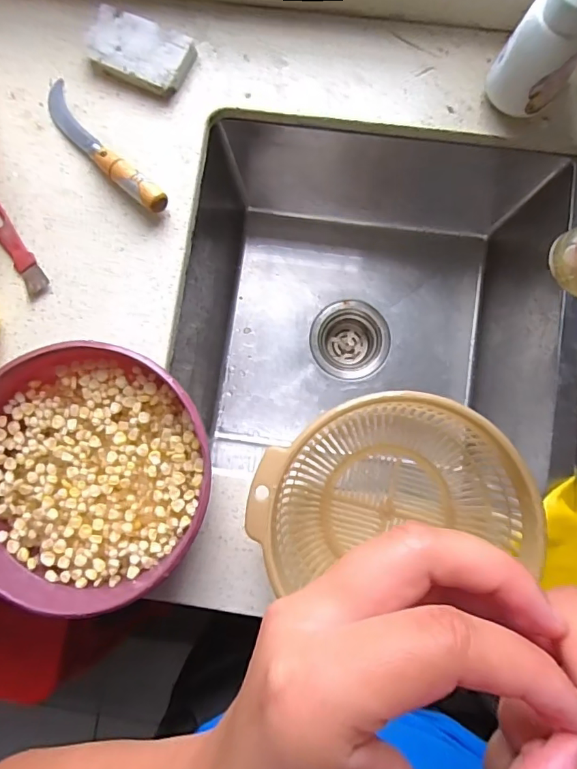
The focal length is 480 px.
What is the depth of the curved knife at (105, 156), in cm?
47.1
